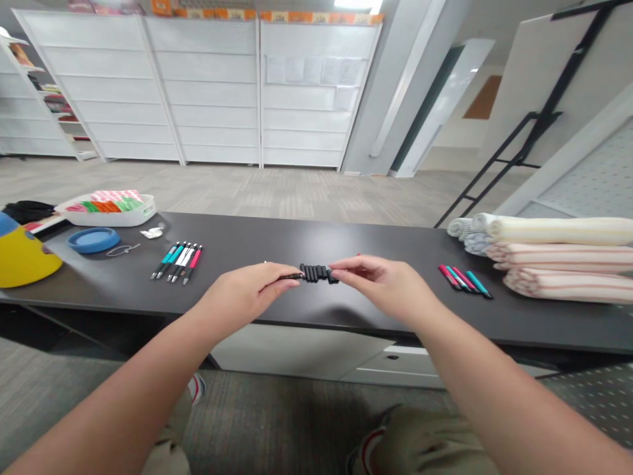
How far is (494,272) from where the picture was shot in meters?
0.545

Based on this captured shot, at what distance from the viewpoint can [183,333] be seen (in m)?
0.200

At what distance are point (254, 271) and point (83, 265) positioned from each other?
427 millimetres

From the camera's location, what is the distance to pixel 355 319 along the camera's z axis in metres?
0.371

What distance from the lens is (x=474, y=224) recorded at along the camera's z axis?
1.937ft

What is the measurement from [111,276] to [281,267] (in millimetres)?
374

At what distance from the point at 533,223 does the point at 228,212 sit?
5.681 feet

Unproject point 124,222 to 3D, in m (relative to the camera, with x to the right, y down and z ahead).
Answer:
(-0.505, -0.052, 0.452)

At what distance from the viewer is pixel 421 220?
6.802 feet

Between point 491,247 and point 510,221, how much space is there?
78 mm

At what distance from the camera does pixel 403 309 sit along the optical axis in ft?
0.868

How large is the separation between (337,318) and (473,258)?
0.427 meters

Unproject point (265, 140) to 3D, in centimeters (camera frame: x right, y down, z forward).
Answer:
(-68.9, -171.8, 260.8)

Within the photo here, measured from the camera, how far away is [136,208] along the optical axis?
456 mm

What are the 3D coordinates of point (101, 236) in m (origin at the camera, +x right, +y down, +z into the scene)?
(-0.501, -0.001, 0.391)

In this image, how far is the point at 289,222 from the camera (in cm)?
195.6

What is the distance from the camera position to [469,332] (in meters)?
0.250
